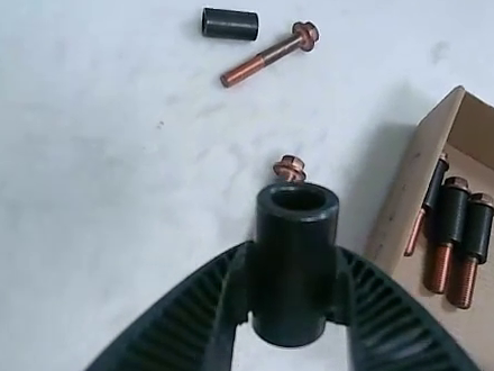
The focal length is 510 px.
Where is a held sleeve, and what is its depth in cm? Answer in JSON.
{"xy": [298, 231], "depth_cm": 11.6}
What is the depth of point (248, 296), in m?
0.127
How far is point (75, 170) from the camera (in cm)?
28.2
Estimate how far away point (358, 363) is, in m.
0.090
